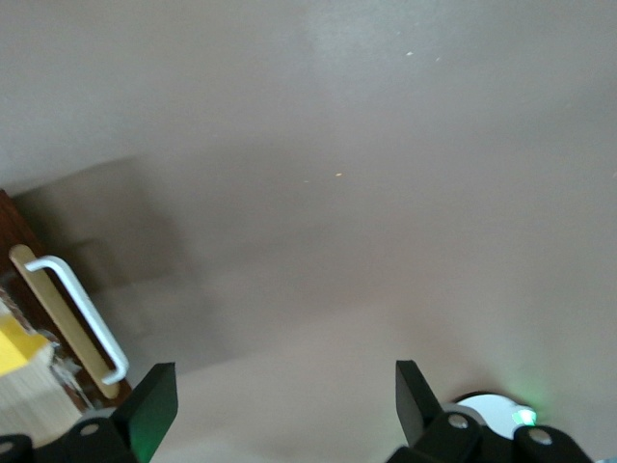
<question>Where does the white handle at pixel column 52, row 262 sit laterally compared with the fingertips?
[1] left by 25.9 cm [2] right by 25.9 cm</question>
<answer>1</answer>
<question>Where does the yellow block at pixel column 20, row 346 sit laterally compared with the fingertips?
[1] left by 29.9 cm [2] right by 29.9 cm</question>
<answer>1</answer>
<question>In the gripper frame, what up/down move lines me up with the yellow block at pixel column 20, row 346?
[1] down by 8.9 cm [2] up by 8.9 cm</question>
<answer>1</answer>
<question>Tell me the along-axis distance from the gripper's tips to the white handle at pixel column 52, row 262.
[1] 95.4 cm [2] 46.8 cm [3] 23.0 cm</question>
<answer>3</answer>
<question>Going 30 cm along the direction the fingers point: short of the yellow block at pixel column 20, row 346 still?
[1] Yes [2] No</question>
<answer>2</answer>
